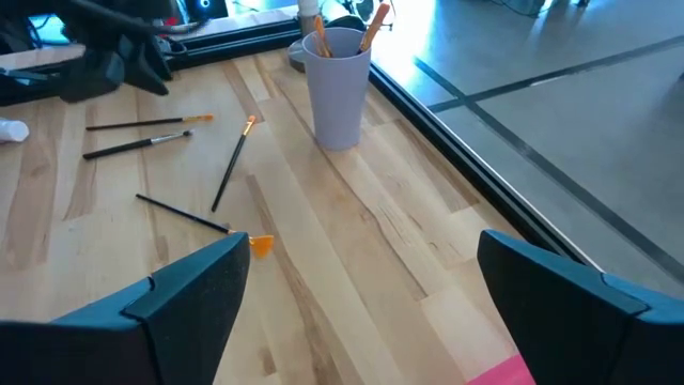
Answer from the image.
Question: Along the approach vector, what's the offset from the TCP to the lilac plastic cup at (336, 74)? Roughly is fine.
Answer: 11 inches

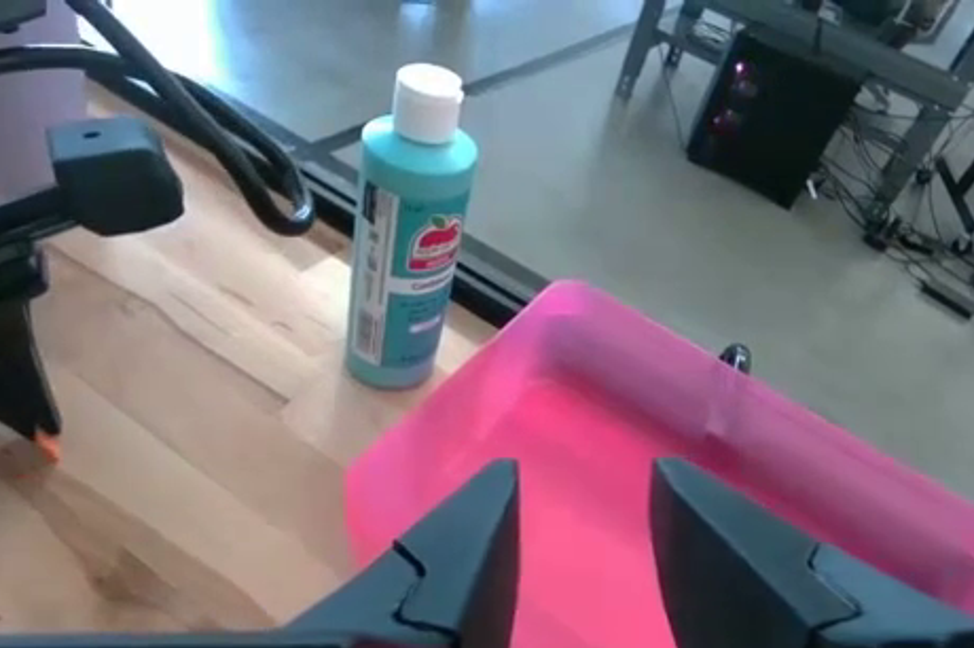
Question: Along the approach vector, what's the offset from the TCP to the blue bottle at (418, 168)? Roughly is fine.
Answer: 8 inches

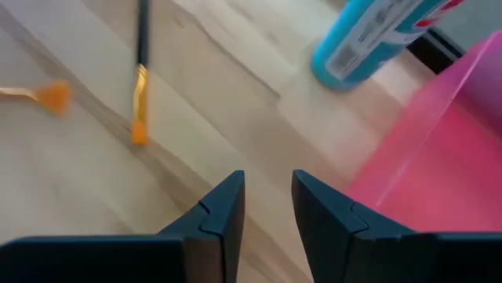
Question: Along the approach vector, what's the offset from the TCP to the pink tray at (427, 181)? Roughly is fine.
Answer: 3 inches

